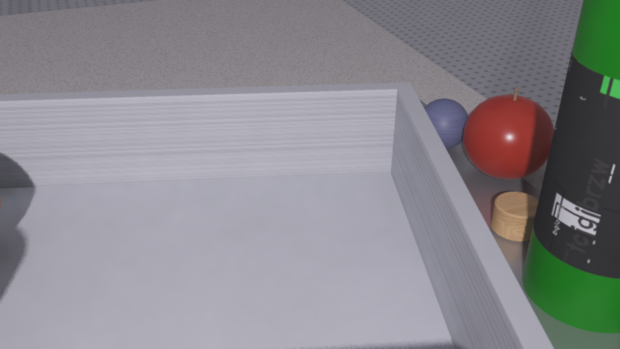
distance the cylinder at pixel <514, 215> and the ball at pixel <448, 120>
Give it in centimetres.
12.0
So how much further back is the ball at pixel <448, 120> than the cylinder at pixel <514, 215>, then? Give it in centimetres.
9.3
which of point <336, 94> and point <389, 81> does the camera see from farther away
point <389, 81>
If you measured from the camera, would point <585, 52> or point <492, 221> be closer?
point <585, 52>
When you look at this photo, can you tell me which of the two, point <246, 83> or point <313, 4>, is positioned farther away from the camera that took it?
point <313, 4>
the depth at point <288, 172>? Give it in centimetres.
50.9
